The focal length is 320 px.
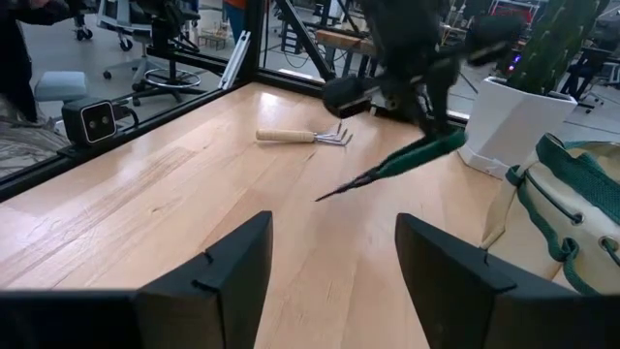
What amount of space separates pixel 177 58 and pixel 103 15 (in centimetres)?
260.0

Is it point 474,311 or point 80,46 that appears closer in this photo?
point 474,311

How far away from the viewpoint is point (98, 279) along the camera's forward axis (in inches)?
9.35

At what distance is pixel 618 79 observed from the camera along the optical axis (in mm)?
4458

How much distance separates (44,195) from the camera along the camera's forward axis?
1.001 ft

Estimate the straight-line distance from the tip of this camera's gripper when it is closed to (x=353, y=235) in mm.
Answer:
233

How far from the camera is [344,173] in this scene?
17.49 inches

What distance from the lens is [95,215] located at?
11.57 inches

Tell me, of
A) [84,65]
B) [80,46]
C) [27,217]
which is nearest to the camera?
[27,217]

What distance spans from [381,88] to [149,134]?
13.04 inches

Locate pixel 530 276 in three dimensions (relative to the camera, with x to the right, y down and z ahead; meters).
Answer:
(0.046, 0.021, 0.064)

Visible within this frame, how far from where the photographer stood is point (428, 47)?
0.846 feet

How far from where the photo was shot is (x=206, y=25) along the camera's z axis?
4020mm

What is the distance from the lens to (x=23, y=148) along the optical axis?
0.360 meters

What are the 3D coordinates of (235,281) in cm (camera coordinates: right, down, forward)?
(-1.6, 2.4, 6.8)

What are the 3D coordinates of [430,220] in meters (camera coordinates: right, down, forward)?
(0.149, 0.058, 0.382)

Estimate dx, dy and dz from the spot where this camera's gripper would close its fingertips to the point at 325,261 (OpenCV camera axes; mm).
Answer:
(6, 65, 186)

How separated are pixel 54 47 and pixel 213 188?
14.213 feet

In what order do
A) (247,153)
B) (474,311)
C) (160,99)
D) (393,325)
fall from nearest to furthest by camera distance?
(474,311), (393,325), (247,153), (160,99)

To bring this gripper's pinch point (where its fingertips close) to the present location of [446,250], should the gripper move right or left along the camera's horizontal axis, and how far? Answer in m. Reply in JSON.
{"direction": "right", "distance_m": 0.023}

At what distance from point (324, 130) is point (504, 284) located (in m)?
0.514

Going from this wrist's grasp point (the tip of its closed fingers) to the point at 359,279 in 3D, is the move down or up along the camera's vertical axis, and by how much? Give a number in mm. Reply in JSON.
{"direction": "down", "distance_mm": 78}

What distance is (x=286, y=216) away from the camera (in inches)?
13.40

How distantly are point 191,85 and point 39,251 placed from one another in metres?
2.769

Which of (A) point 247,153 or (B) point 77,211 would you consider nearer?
(B) point 77,211

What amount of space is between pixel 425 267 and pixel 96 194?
0.342 metres

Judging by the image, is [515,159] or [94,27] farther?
[94,27]
